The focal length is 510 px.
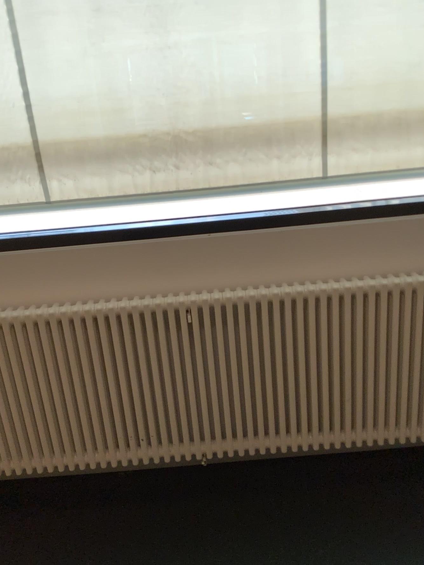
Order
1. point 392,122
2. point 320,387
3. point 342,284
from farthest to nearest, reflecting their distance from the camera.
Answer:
point 392,122 > point 320,387 > point 342,284

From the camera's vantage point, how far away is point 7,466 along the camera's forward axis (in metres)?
2.20

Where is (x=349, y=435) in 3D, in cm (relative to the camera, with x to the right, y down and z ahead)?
(58, 64, 214)

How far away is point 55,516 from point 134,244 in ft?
3.80

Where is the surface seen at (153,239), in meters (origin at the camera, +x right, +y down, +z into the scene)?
(-0.23, -0.17, 2.00)

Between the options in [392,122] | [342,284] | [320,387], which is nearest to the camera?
[342,284]

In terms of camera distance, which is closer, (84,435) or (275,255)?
(275,255)

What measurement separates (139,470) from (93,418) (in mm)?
355

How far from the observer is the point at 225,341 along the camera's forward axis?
2.07m

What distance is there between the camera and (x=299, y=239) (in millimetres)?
1969

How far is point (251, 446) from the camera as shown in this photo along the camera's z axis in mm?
2158

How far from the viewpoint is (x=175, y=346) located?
202 cm

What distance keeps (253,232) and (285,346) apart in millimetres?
470

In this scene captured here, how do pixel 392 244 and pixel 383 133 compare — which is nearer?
pixel 392 244

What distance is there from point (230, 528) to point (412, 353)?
0.98 metres

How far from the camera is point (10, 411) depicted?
2.10 meters

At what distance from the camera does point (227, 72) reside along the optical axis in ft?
6.53

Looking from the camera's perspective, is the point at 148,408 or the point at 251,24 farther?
the point at 148,408

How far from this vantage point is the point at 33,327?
1.98m

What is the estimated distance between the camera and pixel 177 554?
6.12ft

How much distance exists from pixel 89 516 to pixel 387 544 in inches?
45.3

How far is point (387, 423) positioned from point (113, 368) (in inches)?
45.6

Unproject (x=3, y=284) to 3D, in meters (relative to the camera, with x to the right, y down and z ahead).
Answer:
(-0.83, 0.01, 2.01)
